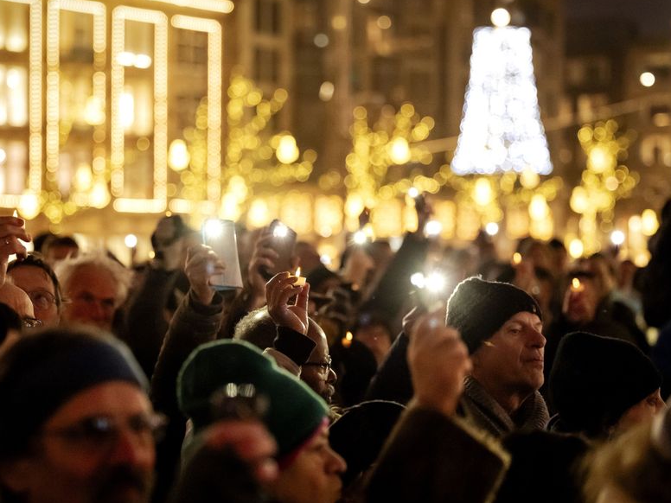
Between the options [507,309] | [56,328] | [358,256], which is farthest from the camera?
[358,256]

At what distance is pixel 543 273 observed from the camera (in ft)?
36.1

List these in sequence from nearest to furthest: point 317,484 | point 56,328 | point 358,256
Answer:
point 56,328, point 317,484, point 358,256

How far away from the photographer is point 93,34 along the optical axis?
158ft

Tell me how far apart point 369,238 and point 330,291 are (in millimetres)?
2030

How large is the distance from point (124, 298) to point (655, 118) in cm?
6925

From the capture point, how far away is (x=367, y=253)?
11.0m

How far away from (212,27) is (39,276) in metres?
46.5

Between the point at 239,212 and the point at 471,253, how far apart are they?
33.5 meters

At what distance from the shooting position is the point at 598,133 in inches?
2266

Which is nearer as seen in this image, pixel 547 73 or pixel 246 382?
pixel 246 382

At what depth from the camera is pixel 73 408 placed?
263 cm

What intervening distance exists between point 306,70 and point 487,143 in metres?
10.6

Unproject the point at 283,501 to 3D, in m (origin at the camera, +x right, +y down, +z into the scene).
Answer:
(-0.14, 0.67, 3.30)

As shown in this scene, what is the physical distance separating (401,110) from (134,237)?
47984 millimetres

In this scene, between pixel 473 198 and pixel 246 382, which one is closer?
pixel 246 382

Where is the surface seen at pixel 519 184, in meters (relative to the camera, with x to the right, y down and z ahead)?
(8.74, -3.19, 58.73)

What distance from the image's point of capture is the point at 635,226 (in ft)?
222

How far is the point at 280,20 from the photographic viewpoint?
57889 mm

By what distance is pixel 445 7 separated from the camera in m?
67.1

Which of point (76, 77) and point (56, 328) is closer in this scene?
point (56, 328)

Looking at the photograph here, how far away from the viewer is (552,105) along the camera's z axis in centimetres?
7200

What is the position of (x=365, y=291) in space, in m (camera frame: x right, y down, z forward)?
(0.24, 0.32, 9.72)
